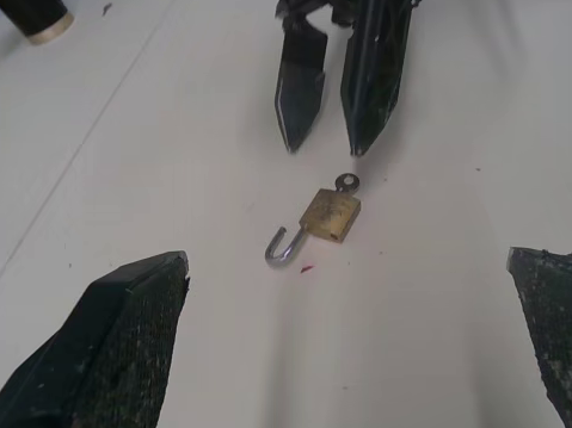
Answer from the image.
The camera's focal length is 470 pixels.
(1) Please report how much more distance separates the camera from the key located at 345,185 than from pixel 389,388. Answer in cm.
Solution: 7.0
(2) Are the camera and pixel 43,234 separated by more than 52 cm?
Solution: No
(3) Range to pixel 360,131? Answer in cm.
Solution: 20.3
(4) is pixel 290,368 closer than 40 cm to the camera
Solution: Yes
